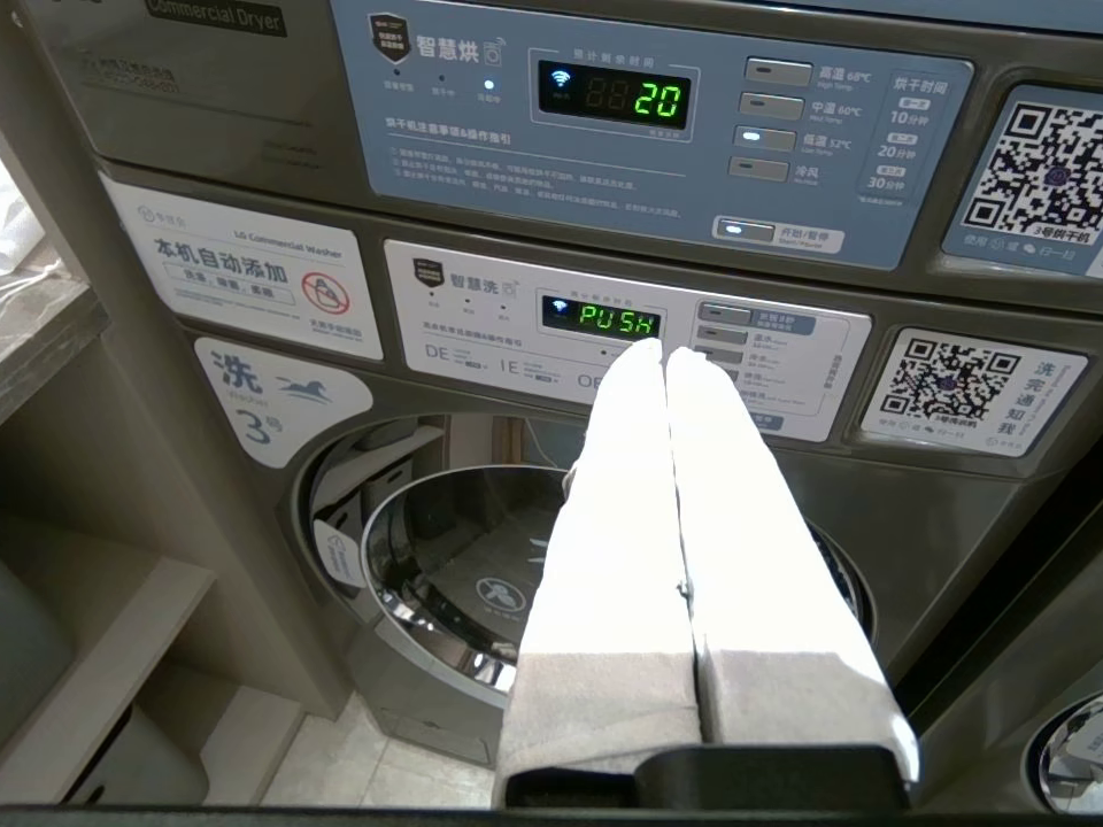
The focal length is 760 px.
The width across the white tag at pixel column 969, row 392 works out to 10 cm.
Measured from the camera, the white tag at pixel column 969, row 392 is 44 cm away.
